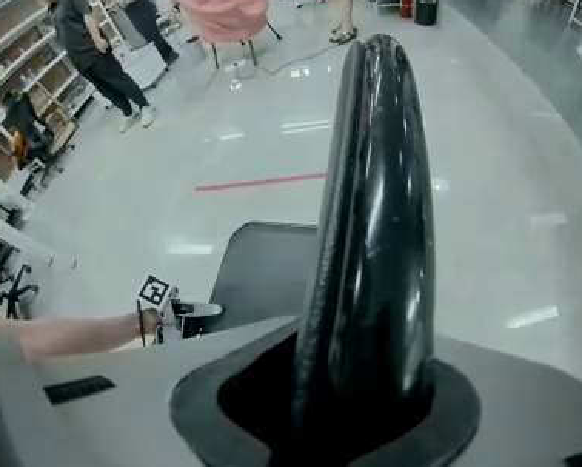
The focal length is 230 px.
[request] Distance from point (x=230, y=161) to point (x=502, y=315)? (Unit: cm)
[reply] 157
[request] i need the depth for point (x=228, y=147)
(Unit: cm)
[reply] 144
[request] Does the gap between the lens and point (x=502, y=315) exceed 50 cm? (yes/no)
[reply] Yes.
